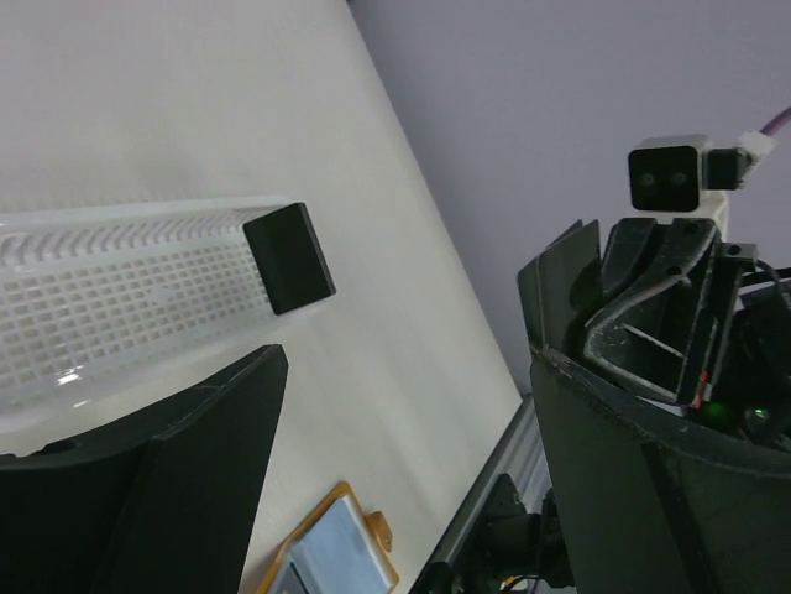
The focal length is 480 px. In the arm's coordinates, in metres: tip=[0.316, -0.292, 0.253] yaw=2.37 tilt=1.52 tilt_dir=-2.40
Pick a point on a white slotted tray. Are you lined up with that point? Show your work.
White slotted tray: at (111, 290)
Where the gripper would land if lowered straight down: (91, 482)
Error right in the image ≈ -0.032 m (measured parallel to the ground, though from here the point appears right of the landing spot)
Error up in the image ≈ 0.114 m
Image right, in the arm's axes = (cos(yaw), sin(yaw)) = (cos(2.37), sin(2.37)) = (-0.717, 0.697)
Image up, in the arm's axes = (-sin(yaw), cos(yaw)) = (-0.697, -0.717)
Move = error right × image right + error up × image up = -0.032 × (-0.717, 0.697) + 0.114 × (-0.697, -0.717) = (-0.057, -0.104) m
New position = tip + move = (0.316, -0.292) + (-0.057, -0.104) = (0.259, -0.396) m
Length of the move = √((-0.057)² + (-0.104)²) = 0.119 m
Lined up (within 0.02 m)? 0.119 ≥ 0.02, so no
